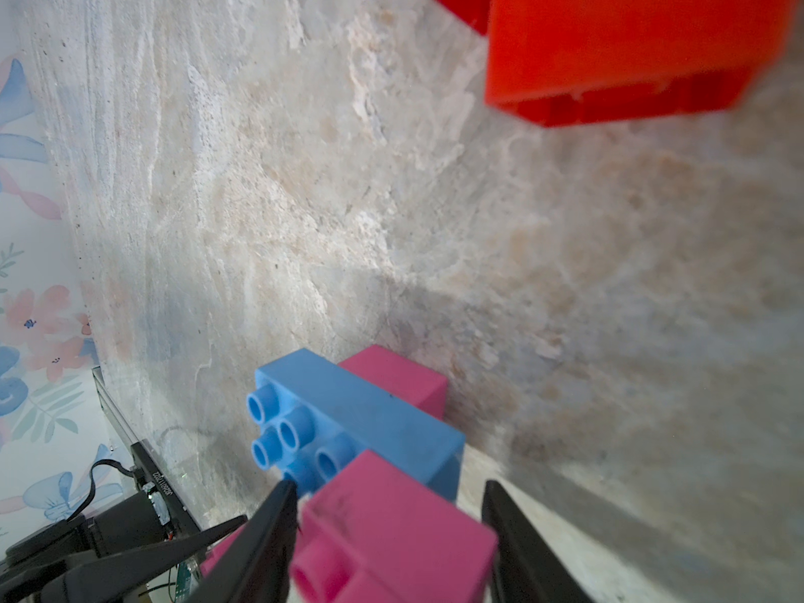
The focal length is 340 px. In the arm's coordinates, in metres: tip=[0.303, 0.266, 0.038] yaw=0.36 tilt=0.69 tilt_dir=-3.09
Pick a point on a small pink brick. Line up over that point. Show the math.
Small pink brick: pixel (391, 548)
Spot straight below the gripper: (445, 449)
Error right in the picture: about 0.019 m, ignoring height (the point only appears left of the landing spot because of the viewpoint)
Error up in the picture: about 0.020 m, ignoring height (the point only appears below the landing spot because of the viewpoint)
Picture right, in the arm's axes = (cos(yaw), sin(yaw)) = (cos(0.36), sin(0.36)) = (0.936, 0.352)
Picture up, in the arm's axes = (-sin(yaw), cos(yaw)) = (-0.352, 0.936)
Move = error right * picture right + error up * picture up = 0.019 * (0.936, 0.352) + 0.020 * (-0.352, 0.936) = (0.011, 0.025) m
New position = tip + move = (0.303, 0.266) + (0.011, 0.025) = (0.314, 0.291) m
Length of the move = sqrt(0.011^2 + 0.025^2) = 0.027 m
Lined up already (within 0.02 m)? 0.027 >= 0.02, so no
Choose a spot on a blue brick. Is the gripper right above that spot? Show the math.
Blue brick: pixel (323, 416)
Spot straight below the gripper: (445, 449)
Error right in the picture: about -0.014 m
Error up in the picture: about 0.025 m
Picture right, in the arm's axes = (cos(yaw), sin(yaw)) = (cos(0.36), sin(0.36)) = (0.936, 0.352)
Picture up, in the arm's axes = (-sin(yaw), cos(yaw)) = (-0.352, 0.936)
Move = error right * picture right + error up * picture up = -0.014 * (0.936, 0.352) + 0.025 * (-0.352, 0.936) = (-0.022, 0.018) m
New position = tip + move = (0.303, 0.266) + (-0.022, 0.018) = (0.281, 0.284) m
Length of the move = sqrt((-0.022)^2 + 0.018^2) = 0.028 m
Lined up (within 0.02 m)? 0.028 >= 0.02, so no
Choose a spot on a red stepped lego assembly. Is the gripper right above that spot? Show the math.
Red stepped lego assembly: pixel (590, 60)
Spot straight below the gripper: (445, 449)
Error right in the picture: about 0.037 m
Error up in the picture: about 0.091 m
Picture right, in the arm's axes = (cos(yaw), sin(yaw)) = (cos(0.36), sin(0.36)) = (0.936, 0.352)
Picture up, in the arm's axes = (-sin(yaw), cos(yaw)) = (-0.352, 0.936)
Move = error right * picture right + error up * picture up = 0.037 * (0.936, 0.352) + 0.091 * (-0.352, 0.936) = (0.003, 0.098) m
New position = tip + move = (0.303, 0.266) + (0.003, 0.098) = (0.306, 0.364) m
Length of the move = sqrt(0.003^2 + 0.098^2) = 0.098 m
Lined up (within 0.02 m)? 0.098 >= 0.02, so no
